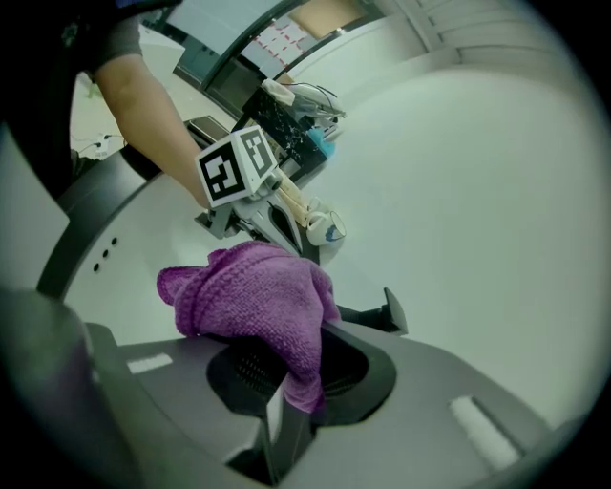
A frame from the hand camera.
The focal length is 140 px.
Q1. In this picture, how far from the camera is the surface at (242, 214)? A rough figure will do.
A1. roughly 153 millimeters

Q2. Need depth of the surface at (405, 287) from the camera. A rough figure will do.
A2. roughly 229 millimeters

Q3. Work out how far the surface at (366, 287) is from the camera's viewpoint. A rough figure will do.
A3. roughly 282 millimeters

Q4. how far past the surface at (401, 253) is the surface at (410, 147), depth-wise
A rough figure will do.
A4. roughly 126 millimeters

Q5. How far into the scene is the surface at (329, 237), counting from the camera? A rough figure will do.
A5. roughly 374 millimeters

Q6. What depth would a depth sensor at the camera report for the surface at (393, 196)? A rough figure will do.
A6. roughly 348 millimeters

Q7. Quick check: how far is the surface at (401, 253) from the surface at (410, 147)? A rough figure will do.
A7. roughly 422 millimeters

